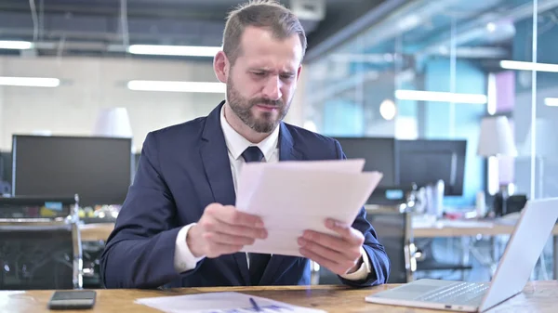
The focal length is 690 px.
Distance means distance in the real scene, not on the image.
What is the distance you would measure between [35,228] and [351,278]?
173 centimetres

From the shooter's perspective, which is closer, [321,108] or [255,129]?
[255,129]

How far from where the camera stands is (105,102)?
12953mm

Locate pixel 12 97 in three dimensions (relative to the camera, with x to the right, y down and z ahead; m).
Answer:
(-4.89, -1.08, 12.58)

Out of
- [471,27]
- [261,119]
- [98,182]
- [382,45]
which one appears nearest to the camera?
[261,119]

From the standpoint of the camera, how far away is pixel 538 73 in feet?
18.4

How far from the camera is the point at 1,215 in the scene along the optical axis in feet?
9.69

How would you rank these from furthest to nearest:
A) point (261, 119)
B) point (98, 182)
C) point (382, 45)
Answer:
point (382, 45) → point (98, 182) → point (261, 119)

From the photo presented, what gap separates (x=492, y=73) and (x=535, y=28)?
0.79 m

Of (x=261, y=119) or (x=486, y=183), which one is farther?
(x=486, y=183)

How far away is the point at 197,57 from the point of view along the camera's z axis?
13398 mm

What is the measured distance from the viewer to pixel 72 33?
1060 centimetres

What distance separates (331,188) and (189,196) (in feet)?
2.18

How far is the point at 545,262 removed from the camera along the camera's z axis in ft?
17.9

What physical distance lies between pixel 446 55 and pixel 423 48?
2.12ft

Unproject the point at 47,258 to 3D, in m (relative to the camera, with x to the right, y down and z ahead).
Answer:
(-1.00, 0.44, 2.96)

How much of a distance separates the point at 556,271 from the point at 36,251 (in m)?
3.28

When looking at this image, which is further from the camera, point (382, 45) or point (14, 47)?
point (14, 47)

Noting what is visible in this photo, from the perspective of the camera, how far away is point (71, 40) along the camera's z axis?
433 inches

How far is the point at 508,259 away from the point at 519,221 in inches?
3.4

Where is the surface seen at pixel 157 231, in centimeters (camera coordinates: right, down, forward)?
(-32, 20, 178)

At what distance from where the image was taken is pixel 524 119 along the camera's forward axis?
5.76 meters

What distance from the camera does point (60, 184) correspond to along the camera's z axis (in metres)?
4.09
